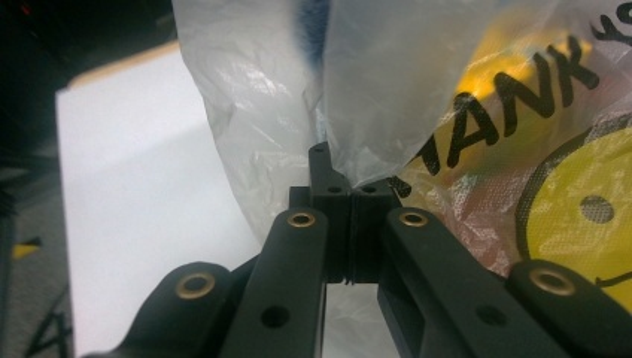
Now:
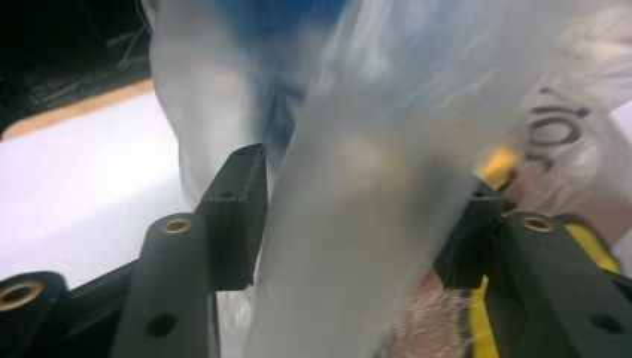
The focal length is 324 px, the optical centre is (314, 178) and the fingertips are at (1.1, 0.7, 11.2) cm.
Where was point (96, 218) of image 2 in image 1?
[148, 152]
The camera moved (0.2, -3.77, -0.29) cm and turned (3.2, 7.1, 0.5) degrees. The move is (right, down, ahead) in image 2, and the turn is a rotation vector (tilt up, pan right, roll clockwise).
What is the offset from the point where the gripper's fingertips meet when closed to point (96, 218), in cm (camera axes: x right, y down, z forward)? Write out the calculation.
Match in image 1: (148, 152)
Lens distortion: small
Corrected for the turn = (148, 152) rotated by (-3.2, -7.1, -0.5) degrees = (94, 171)
Shift in y = 171 - 218 = -47 px
Pixels from centre = 171 - 178 = -7 px
Depth = (focal length × move down - pixels from centre × move ahead) / shift = (324 × (-3.77) - (-7) × (-0.29)) / (-47) = (-1221.48 - 2.03) / (-47) = -1223.51 / (-47) = 26.0 cm
Right of the camera ≈ -17.7 cm
Down from the camera ≈ 3.3 cm
Offset = (right, down, depth) - fingertips = (-17.7, 3.3, 26.0) - (1.1, 0.7, 11.2) = (-18.8, 2.6, 14.8) cm
Is that point where the fingertips would close? no
